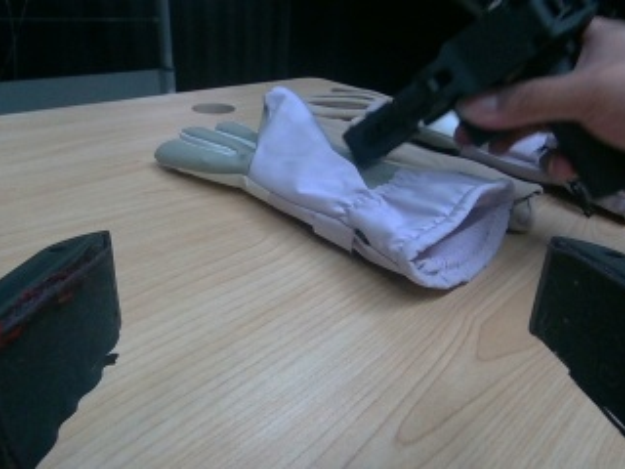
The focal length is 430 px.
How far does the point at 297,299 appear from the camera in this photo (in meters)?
0.21

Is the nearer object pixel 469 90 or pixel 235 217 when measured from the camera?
pixel 469 90

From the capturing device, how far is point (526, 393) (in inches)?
6.75

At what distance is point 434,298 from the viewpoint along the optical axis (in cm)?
21.9

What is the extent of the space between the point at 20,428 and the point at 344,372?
0.13 meters

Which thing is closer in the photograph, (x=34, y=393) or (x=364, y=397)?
(x=34, y=393)

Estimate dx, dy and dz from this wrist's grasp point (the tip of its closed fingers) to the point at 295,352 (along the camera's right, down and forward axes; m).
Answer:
(-0.009, 0.042, 0.063)

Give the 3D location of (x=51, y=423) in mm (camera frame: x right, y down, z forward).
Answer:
(-42, 31, 66)

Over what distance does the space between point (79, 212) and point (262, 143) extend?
0.12 metres

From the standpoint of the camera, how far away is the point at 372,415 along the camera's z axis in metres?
0.15

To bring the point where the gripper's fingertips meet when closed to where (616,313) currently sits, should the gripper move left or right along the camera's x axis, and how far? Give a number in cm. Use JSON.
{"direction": "right", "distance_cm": 4.7}

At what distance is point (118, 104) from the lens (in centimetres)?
47.6

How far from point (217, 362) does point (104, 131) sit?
0.31 m

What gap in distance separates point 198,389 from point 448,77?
19.1cm

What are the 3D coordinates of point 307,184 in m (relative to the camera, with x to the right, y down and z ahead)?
(-0.003, -0.029, 0.247)

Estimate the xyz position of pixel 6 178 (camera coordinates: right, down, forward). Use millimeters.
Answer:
(-220, -40, 290)

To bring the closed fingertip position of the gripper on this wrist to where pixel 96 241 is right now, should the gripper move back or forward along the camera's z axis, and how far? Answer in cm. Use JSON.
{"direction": "back", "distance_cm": 3.4}

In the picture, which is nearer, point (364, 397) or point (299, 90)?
point (364, 397)

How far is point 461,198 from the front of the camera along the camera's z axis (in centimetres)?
22.7

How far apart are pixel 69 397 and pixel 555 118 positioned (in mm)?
228

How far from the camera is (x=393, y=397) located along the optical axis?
0.16m

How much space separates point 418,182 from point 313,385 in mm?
135

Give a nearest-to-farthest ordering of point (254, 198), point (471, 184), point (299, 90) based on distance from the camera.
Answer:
point (471, 184)
point (254, 198)
point (299, 90)

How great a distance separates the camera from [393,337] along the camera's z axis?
19.1 centimetres

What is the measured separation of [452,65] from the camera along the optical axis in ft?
0.71

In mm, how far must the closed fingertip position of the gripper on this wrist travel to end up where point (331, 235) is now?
129

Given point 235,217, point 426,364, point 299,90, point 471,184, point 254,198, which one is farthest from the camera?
point 299,90
